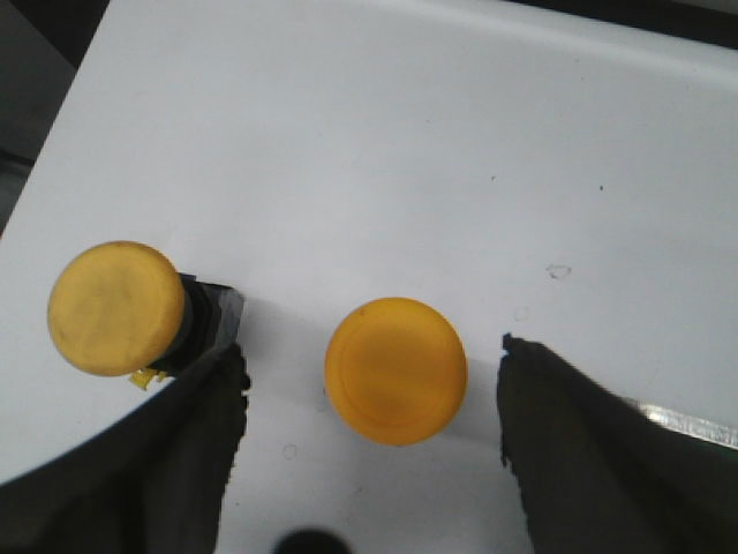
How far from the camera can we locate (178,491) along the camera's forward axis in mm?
86

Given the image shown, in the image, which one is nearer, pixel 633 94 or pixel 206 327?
pixel 206 327

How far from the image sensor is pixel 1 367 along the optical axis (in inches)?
9.17

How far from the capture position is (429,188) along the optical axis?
0.242 metres

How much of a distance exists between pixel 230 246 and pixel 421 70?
116mm

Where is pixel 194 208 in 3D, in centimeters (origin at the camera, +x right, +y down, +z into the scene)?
(-7.6, -1.9, 24.7)

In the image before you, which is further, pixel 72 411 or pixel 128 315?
pixel 72 411

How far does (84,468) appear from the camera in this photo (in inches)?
2.81

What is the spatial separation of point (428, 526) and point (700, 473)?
159 millimetres

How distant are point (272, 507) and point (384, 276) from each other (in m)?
0.098

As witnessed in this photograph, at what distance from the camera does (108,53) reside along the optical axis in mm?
270

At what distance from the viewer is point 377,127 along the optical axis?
251 millimetres

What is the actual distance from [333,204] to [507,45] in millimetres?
108

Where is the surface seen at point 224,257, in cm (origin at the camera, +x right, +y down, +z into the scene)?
(-6.2, 0.3, 24.0)

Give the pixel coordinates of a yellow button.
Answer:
(394, 369)

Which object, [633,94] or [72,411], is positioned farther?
[633,94]

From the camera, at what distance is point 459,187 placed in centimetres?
24.2

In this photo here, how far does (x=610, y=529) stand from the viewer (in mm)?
77
